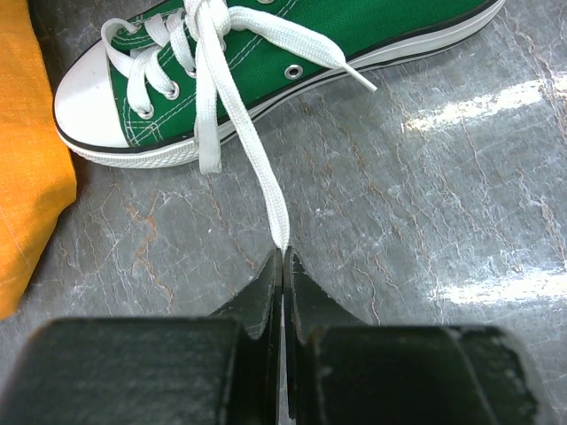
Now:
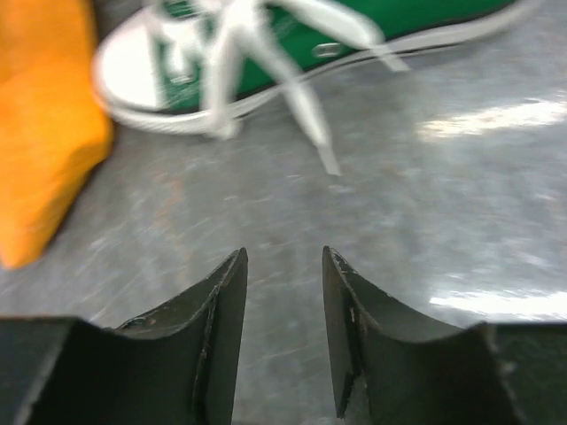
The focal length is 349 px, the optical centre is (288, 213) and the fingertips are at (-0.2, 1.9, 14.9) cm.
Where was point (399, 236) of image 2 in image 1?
[389, 257]
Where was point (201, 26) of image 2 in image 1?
[164, 57]
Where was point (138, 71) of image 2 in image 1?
[102, 109]
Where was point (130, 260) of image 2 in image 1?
[114, 303]
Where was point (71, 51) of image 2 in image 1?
[29, 94]
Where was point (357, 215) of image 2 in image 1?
[344, 238]
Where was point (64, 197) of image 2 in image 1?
[35, 245]
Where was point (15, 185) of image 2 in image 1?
out of view
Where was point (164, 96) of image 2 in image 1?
[131, 131]
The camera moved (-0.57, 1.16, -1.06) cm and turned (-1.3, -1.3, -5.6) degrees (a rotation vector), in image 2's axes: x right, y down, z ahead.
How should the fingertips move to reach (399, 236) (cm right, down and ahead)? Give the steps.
Same point in image 1: (389, 257)
Lens distortion: small
Corrected for the turn = (389, 257) rotated by (1.3, 1.3, 5.6) degrees = (393, 259)
Parallax in y = 259 - 236 = 23 px
Pixels from centre = 259 - 213 = 46 px
Depth = (focal length * move down - pixels from centre * move ahead) / parallax = (349 * 1.16 - 46 * (-1.06)) / 23 = (404.84 - (-48.76)) / 23 = 453.6 / 23 = 19.7 cm
Right of the camera = (x - centre x) * depth / focal length = (399 - 288) * 19.7 / 349 = 6.3 cm
Down from the camera = (y - centre y) * depth / focal length = (236 - 213) * 19.7 / 349 = 1.3 cm
Offset = (right, down, depth) - fingertips = (6.3, 1.3, 19.7) - (-0.2, 1.9, 14.9) = (6.5, -0.6, 4.8) cm
Would the fingertips close on that exact spot? no
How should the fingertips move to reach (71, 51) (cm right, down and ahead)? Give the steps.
Same point in image 1: (29, 94)
Lens distortion: small
Corrected for the turn = (29, 94) rotated by (1.3, 1.3, 5.6) degrees = (52, 63)
Parallax in x = 52 - 71 = -19 px
Pixels from centre = 52 - 288 = -236 px
Depth = (focal length * move right - pixels from centre * move ahead) / parallax = (349 * (-0.57) - (-236) * (-1.06)) / (-19) = (-198.93 - 250.16) / (-19) = -449.09 / (-19) = 23.6 cm
Right of the camera: about -14.9 cm
Down from the camera: about -11.1 cm
Offset = (right, down, depth) - fingertips = (-14.9, -11.1, 23.6) - (-0.2, 1.9, 14.9) = (-14.7, -13.0, 8.7) cm
Would the fingertips close on that exact spot? no
